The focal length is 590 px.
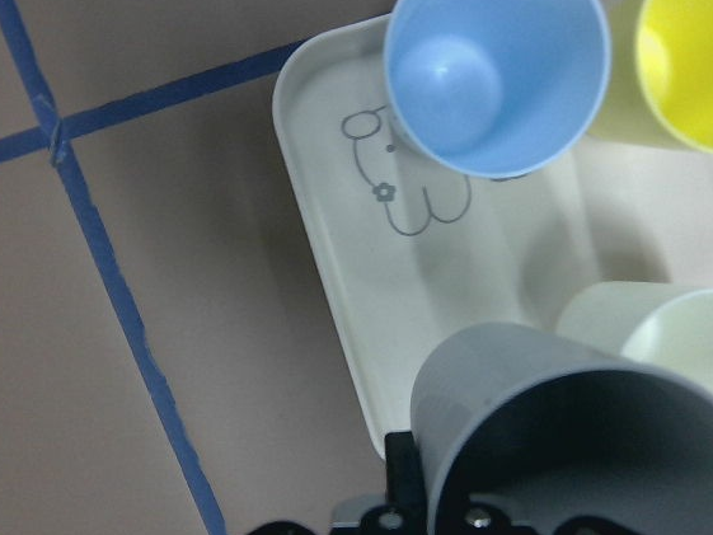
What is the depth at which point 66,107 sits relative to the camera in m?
0.269

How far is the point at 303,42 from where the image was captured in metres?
0.271

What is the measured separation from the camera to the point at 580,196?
0.290 meters

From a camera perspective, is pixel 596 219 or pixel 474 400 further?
pixel 596 219

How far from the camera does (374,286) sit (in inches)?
11.36

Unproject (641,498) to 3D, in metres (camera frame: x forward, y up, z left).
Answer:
(0.166, -0.066, -0.081)

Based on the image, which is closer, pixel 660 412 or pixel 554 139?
pixel 660 412

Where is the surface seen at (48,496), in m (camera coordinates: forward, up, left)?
(0.294, -0.112, 0.151)

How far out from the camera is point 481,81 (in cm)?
27.6

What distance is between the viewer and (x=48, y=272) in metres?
0.278

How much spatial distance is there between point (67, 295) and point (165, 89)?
4.18 inches

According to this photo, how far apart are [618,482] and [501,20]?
17.7 cm

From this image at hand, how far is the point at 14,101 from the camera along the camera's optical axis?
267 mm

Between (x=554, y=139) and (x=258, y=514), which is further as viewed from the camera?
(x=258, y=514)

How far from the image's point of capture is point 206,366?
29.1 cm

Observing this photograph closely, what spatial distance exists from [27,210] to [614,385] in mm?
256

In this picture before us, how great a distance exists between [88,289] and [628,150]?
0.269m

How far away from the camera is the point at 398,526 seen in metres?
0.111

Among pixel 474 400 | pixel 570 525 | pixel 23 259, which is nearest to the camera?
pixel 570 525

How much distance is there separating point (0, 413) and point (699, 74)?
14.00 inches

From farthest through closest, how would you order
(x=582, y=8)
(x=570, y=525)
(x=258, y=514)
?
(x=258, y=514) → (x=582, y=8) → (x=570, y=525)

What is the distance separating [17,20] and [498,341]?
0.811ft

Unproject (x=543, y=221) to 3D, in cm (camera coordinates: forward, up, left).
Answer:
(29.0, 2.3, -9.3)
